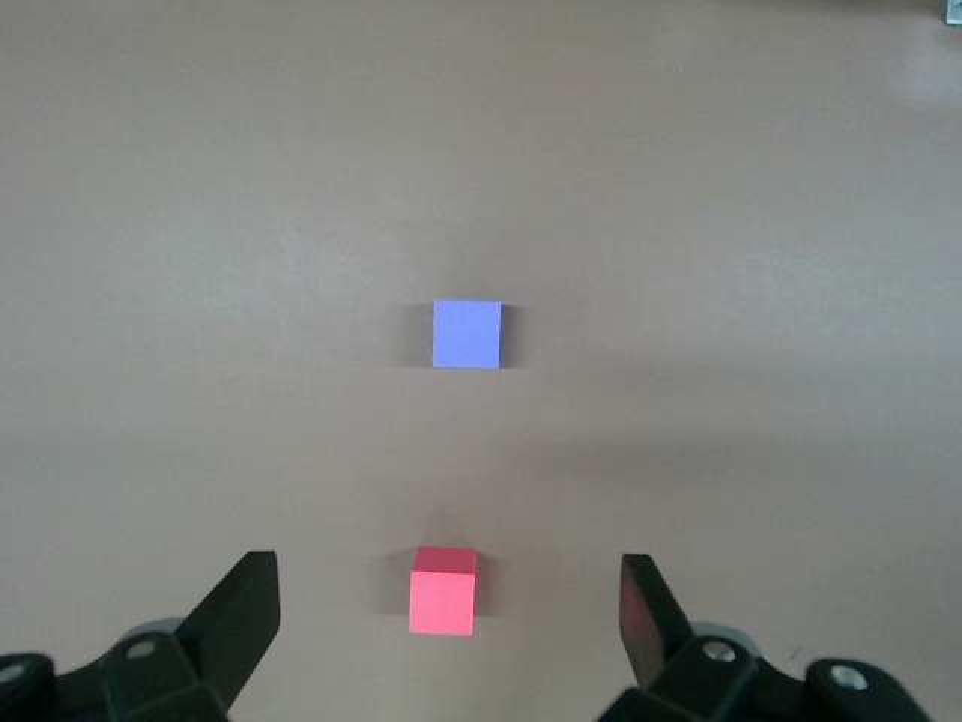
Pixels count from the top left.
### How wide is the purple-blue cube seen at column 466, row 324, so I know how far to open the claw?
60 millimeters

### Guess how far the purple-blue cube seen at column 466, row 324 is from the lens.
530 millimeters

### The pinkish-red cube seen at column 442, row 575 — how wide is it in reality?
60 millimeters

